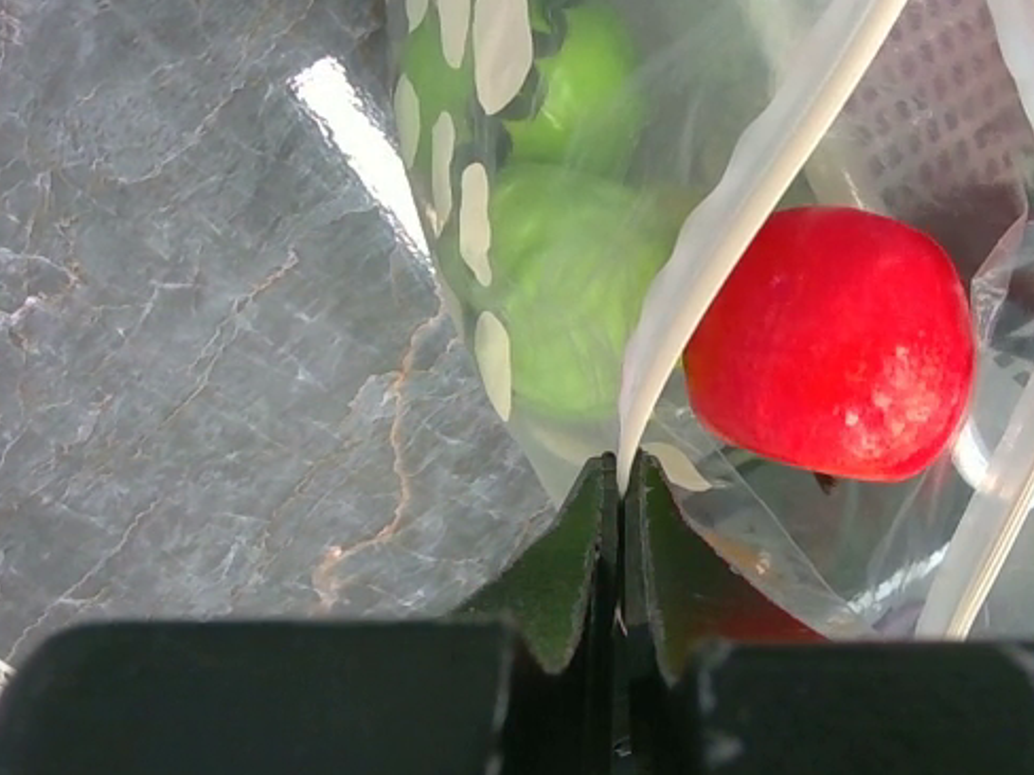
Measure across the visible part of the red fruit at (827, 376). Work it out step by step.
Physical size ~ 6.5 cm
Edge pixels: (798, 464), (880, 217)
Size in pixels = sqrt((880 - 798)**2 + (464 - 217)**2) = 260 px
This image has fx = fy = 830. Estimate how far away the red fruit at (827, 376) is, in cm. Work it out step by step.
Depth = focal length * physical size / size in pixels = 830 * 6.5 / 260 = 20.8 cm
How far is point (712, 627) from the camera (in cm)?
7.8
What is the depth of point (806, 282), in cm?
20.2
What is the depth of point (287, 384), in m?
0.35
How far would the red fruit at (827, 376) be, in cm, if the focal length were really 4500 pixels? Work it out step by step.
Depth = focal length * physical size / size in pixels = 4500 * 6.5 / 260 = 112.5 cm
